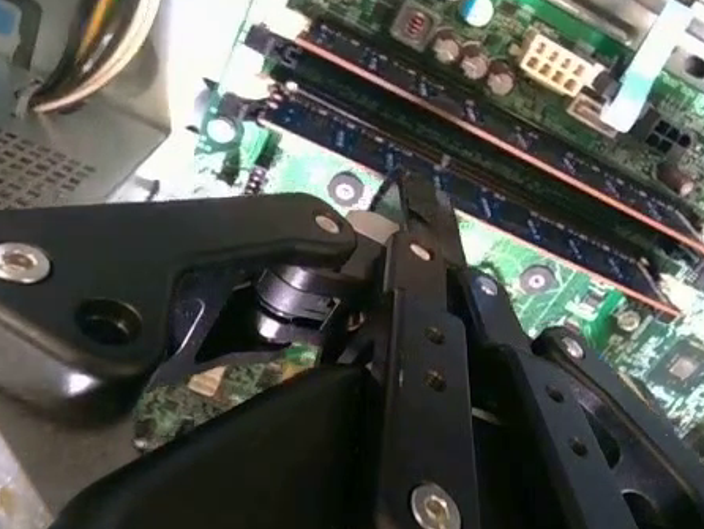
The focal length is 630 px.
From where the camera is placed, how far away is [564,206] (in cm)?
20.0

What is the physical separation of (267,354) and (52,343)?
0.152 ft

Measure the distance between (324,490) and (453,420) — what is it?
18 mm

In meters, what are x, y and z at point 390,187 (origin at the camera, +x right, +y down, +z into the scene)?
(0.010, -0.019, 0.150)

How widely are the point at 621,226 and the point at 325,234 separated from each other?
0.434ft

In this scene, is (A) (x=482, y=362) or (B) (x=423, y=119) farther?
(B) (x=423, y=119)

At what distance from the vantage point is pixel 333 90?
0.603 feet

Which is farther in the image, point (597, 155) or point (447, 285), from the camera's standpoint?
point (597, 155)

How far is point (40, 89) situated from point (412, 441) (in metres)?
0.16

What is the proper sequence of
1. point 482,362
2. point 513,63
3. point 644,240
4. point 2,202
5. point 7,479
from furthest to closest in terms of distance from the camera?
point 644,240 → point 513,63 → point 2,202 → point 482,362 → point 7,479

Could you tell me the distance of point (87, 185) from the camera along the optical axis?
0.17 metres

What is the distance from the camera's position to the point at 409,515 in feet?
0.20

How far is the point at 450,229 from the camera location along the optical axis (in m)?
0.14

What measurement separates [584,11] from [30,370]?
0.579ft

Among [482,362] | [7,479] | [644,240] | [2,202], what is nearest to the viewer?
[7,479]

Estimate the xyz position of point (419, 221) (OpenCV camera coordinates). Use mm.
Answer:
(15, -9, 136)

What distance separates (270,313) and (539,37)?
112 millimetres

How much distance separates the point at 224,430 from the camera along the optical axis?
0.231ft

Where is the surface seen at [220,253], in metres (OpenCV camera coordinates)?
(-0.018, -0.002, 0.090)

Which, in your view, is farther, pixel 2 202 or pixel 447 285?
pixel 2 202

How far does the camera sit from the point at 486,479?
8.0cm

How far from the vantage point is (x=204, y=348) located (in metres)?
0.10

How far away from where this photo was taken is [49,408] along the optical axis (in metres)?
0.07
